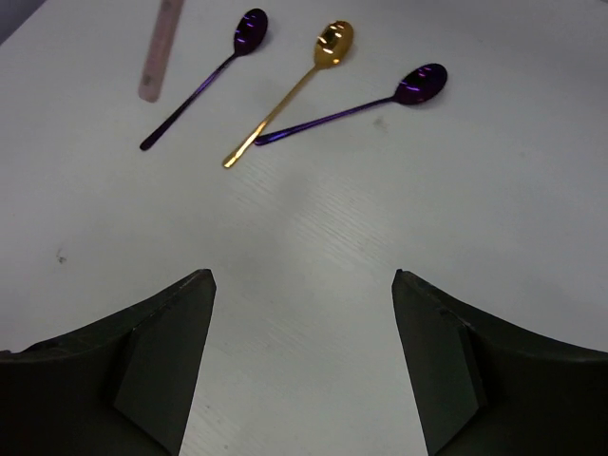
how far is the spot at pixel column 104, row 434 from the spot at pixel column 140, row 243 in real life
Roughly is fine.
328 millimeters
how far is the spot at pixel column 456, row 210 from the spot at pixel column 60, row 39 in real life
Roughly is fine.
520 millimeters
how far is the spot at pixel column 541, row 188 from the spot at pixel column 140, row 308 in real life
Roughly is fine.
368 millimeters
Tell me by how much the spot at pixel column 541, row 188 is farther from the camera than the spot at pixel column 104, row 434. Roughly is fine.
275 millimeters
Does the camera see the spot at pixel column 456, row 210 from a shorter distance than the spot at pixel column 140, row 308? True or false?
false
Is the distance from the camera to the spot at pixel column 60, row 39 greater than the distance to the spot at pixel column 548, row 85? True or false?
true
